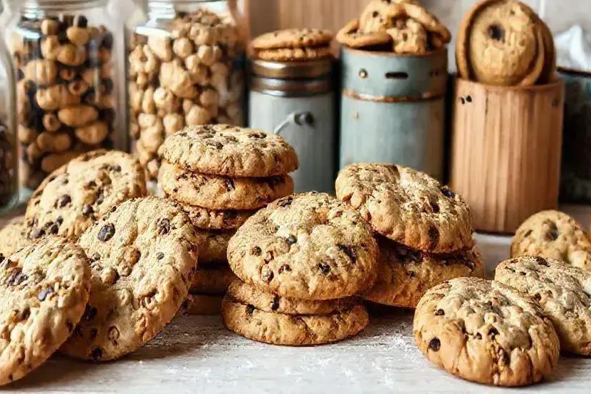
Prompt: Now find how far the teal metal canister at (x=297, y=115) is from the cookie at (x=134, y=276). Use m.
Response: around 0.22 m

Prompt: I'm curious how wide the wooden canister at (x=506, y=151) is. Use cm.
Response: around 7 cm

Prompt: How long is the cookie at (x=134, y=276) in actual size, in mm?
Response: around 95 mm

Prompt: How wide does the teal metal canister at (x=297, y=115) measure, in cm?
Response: around 6 cm

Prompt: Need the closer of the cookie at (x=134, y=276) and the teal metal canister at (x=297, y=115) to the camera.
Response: the cookie

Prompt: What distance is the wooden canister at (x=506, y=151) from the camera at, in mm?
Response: around 962 mm

